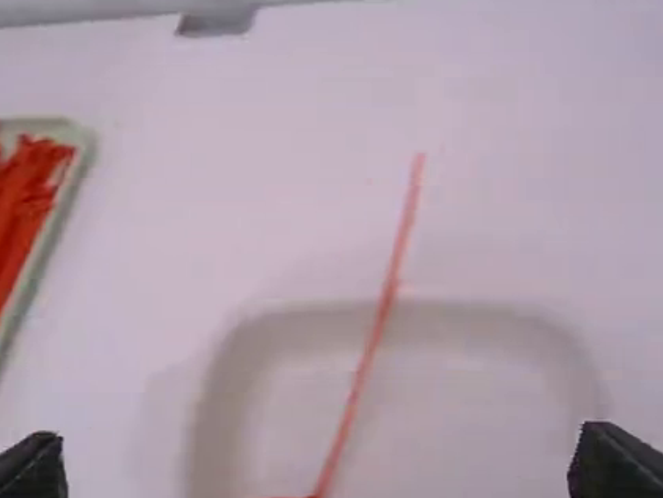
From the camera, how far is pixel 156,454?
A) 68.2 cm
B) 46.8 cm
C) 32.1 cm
C
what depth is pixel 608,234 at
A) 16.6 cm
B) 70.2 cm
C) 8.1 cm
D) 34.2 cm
D
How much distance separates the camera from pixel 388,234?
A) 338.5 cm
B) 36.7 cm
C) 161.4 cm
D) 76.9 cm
B
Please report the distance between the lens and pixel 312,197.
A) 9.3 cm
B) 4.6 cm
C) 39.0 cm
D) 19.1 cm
C
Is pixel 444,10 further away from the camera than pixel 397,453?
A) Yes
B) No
A
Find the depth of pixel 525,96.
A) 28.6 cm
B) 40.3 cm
B
